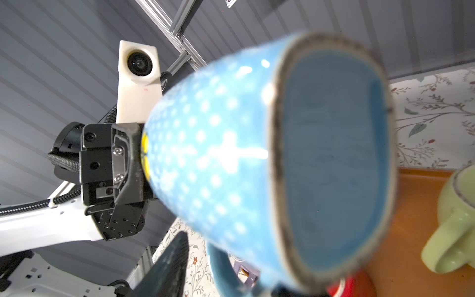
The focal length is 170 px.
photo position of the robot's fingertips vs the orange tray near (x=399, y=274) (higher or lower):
Higher.
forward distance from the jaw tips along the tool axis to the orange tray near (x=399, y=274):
6.2 cm.
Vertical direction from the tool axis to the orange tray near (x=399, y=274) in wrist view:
Down.
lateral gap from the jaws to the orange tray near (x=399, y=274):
21.8 cm to the right.
